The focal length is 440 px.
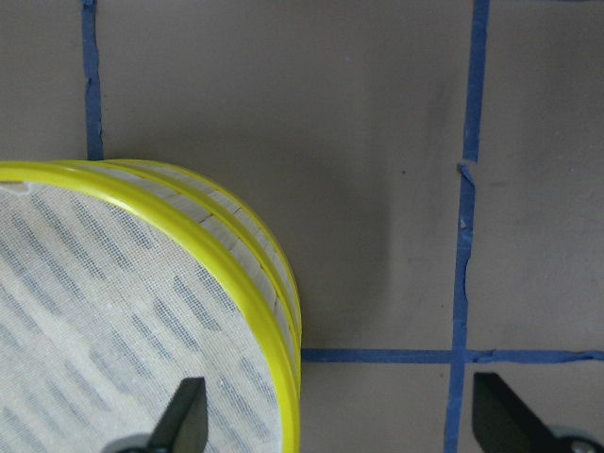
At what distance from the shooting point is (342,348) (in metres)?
0.30

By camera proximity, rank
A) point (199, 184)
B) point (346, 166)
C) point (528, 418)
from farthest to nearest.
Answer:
point (346, 166), point (199, 184), point (528, 418)

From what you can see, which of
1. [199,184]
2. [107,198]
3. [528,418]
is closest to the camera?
[528,418]

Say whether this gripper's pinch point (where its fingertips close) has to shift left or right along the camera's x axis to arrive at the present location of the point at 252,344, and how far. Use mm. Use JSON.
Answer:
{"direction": "left", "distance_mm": 36}

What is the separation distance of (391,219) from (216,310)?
13.5cm

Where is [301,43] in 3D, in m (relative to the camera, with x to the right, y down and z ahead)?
(-0.002, -0.113, 0.272)

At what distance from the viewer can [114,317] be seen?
21.0 centimetres

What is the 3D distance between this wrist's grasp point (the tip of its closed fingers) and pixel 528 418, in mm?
66

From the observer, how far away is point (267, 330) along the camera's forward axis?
0.18 meters

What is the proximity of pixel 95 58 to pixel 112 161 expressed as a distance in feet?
0.22

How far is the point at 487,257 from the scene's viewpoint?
29.3cm

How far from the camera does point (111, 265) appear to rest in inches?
8.11

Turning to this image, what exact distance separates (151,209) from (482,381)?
129 mm

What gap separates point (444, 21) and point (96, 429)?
30.2 cm

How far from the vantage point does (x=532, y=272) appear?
11.61 inches

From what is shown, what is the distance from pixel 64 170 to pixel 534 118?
10.53 inches

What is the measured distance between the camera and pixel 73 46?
0.27m

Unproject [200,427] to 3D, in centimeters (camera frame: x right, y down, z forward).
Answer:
(-3.2, 6.3, 13.7)

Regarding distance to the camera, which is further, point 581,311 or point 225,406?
point 581,311

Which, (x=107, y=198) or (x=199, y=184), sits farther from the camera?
(x=199, y=184)

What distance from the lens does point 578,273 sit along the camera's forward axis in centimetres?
29.5

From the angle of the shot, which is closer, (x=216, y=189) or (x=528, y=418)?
(x=528, y=418)

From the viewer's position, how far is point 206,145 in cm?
28.2

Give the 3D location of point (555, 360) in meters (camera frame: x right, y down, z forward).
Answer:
(0.175, 0.093, 0.305)

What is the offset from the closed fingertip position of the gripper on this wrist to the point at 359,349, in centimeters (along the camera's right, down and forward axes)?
(2.6, 2.8, 14.4)

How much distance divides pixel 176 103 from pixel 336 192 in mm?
116

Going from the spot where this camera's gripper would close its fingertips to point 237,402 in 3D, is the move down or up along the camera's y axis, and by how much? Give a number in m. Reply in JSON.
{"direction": "down", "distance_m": 0.029}
